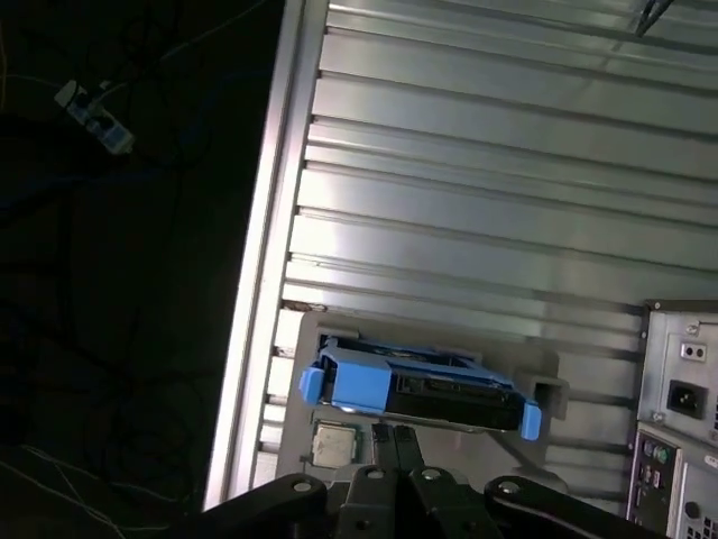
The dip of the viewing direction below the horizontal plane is 86 deg.
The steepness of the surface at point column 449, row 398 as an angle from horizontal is 2 deg.
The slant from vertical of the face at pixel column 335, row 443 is 86 deg.
